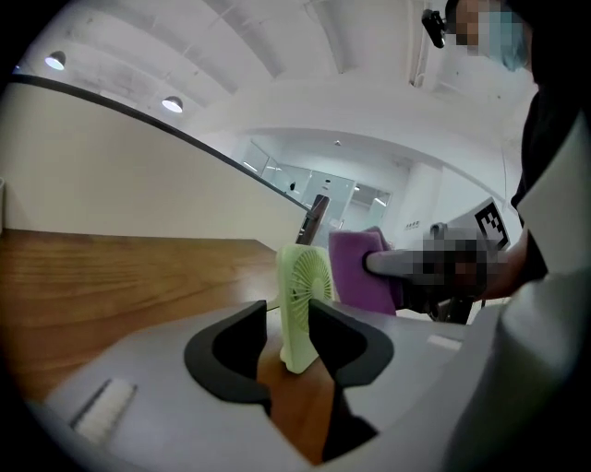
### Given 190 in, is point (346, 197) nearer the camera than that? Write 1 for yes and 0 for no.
1

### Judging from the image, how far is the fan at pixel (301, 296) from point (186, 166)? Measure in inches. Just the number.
15.6

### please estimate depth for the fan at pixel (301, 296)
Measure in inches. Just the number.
6.4

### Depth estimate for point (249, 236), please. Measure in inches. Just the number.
24.4

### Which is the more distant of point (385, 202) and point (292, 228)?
point (385, 202)

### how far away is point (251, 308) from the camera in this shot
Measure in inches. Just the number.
3.6

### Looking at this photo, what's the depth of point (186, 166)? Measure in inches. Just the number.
11.1

